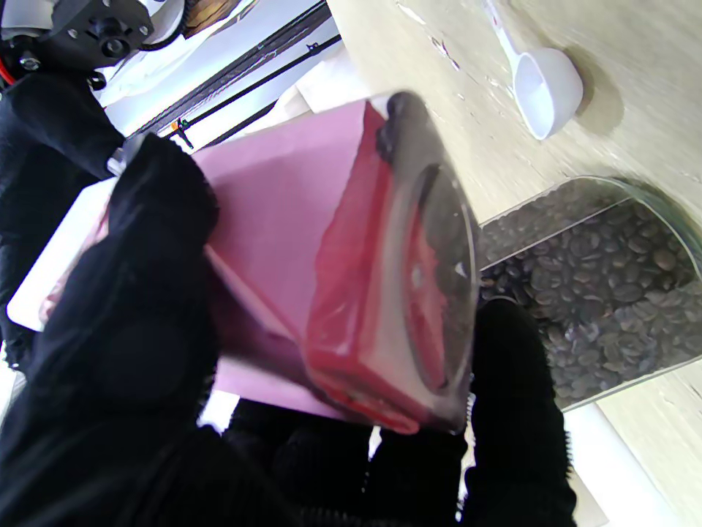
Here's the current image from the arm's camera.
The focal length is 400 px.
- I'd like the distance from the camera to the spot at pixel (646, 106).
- Roughly 7.8 in.
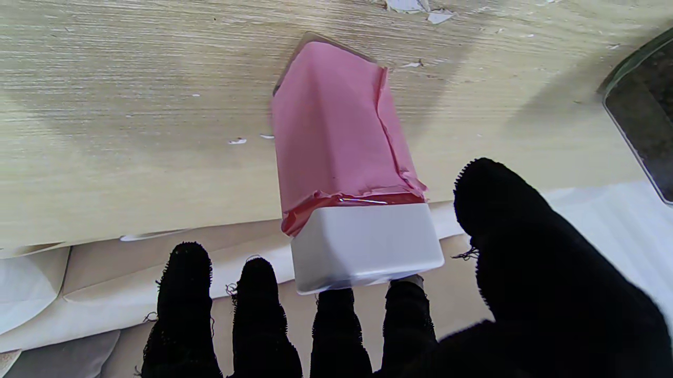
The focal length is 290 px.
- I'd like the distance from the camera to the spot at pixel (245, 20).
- Roughly 5.8 in.
